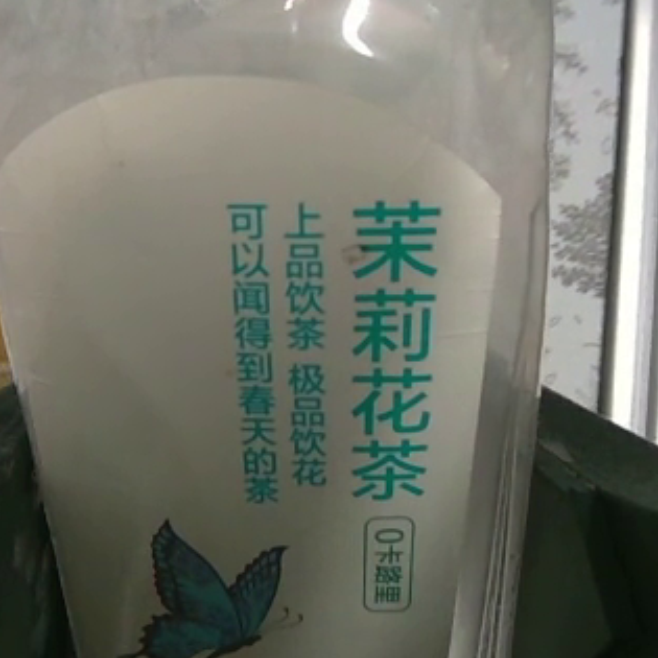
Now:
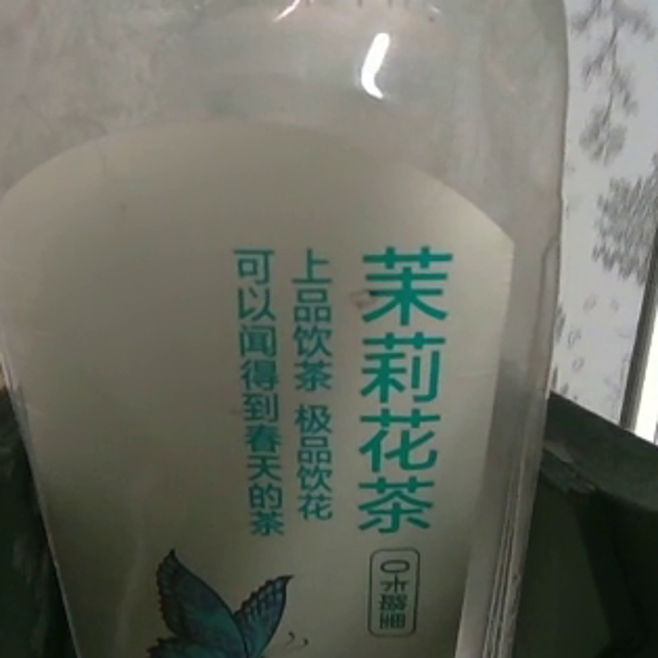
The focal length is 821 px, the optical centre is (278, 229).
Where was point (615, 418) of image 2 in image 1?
hidden
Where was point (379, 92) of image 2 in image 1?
moved
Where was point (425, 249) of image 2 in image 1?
moved
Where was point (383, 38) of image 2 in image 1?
moved
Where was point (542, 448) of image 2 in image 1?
on the gripper
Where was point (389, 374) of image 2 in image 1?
moved
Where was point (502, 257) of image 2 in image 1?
moved
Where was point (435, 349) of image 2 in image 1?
moved
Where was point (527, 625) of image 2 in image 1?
on the gripper
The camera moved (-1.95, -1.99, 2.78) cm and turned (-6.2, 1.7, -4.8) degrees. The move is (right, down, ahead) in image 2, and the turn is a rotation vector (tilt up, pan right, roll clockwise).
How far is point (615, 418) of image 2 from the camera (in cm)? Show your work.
Same point in image 1: hidden, so can't triangulate
Depth by eye: about 32.6 cm
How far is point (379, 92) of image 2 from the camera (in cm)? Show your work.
Same point in image 1: it moved, so can't triangulate
Depth by eye: about 6.2 cm
